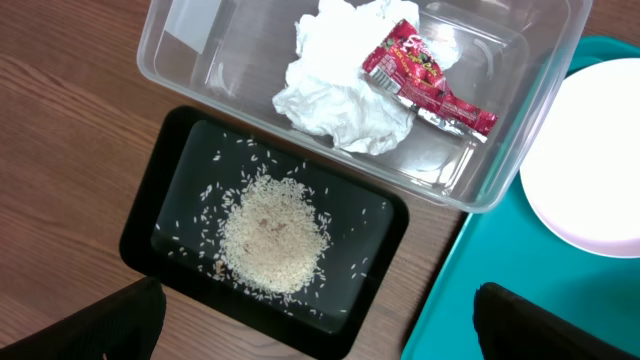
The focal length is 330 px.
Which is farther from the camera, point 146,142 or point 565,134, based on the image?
point 146,142

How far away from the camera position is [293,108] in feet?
1.092

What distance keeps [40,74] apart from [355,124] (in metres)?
0.398

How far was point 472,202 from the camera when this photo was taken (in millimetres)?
259

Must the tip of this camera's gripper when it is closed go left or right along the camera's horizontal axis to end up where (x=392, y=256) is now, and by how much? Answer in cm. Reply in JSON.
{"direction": "right", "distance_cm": 7.6}

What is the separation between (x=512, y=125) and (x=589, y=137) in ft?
0.259

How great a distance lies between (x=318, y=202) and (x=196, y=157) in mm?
151

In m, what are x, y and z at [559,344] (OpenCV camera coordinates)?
(0.047, 0.032, 0.064)

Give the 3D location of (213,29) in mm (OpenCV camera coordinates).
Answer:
(-115, -163, 346)

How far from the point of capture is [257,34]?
0.359 metres

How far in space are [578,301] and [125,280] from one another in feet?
1.683

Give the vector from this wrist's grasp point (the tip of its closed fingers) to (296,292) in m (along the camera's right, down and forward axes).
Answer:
(-0.027, 0.093, 0.274)

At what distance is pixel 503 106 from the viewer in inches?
12.95

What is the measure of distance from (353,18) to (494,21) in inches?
5.69

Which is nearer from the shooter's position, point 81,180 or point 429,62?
point 429,62

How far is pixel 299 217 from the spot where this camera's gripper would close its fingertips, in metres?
0.269

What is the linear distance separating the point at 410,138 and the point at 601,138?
187 mm

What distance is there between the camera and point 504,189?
239mm

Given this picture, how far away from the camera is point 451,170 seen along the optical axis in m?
0.342

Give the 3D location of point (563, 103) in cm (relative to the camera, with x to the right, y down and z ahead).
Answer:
(24.1, -7.8, 32.0)

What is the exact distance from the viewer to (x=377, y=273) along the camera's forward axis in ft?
1.158

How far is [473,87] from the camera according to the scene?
33.5cm

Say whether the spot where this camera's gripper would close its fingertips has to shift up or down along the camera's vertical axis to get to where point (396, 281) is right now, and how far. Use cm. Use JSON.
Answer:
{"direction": "down", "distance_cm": 7.7}

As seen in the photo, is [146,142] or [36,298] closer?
[146,142]

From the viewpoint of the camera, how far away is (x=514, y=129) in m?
0.280
